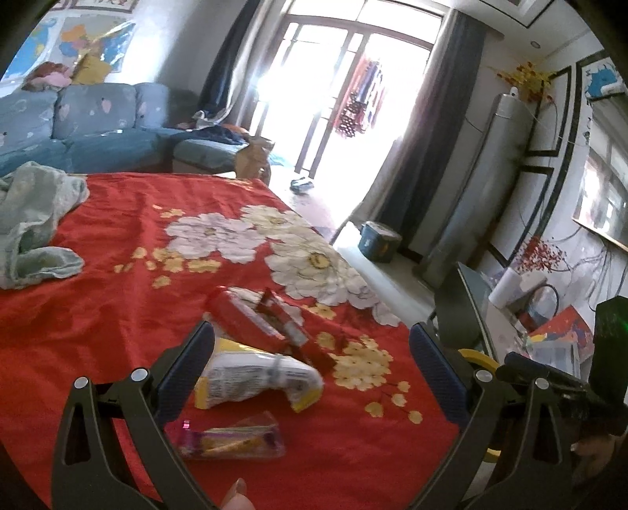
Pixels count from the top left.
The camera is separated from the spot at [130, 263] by 0.2 m.
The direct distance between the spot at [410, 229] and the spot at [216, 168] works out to 1.7 m.
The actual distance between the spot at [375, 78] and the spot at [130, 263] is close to 3.0 m.
